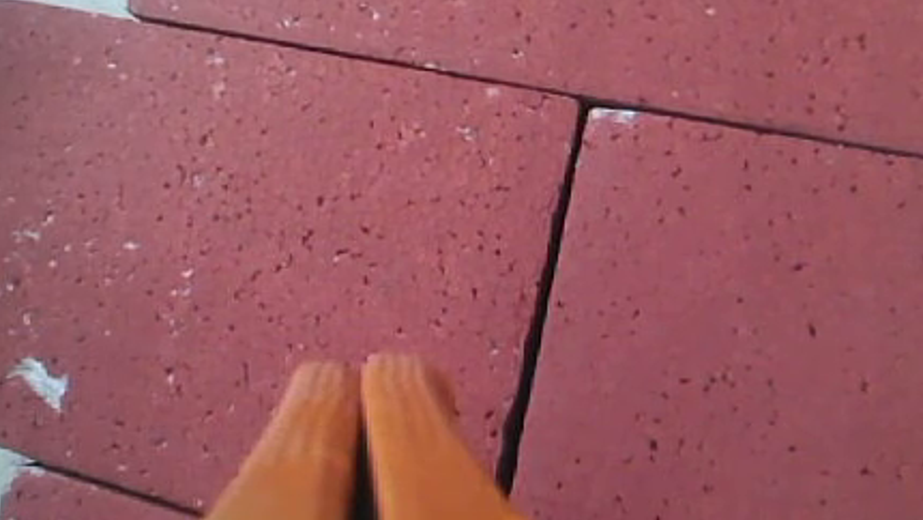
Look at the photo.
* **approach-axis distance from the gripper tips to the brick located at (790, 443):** 92 millimeters
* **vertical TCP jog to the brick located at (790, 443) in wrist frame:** down by 67 millimeters
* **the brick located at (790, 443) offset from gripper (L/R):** right by 93 millimeters
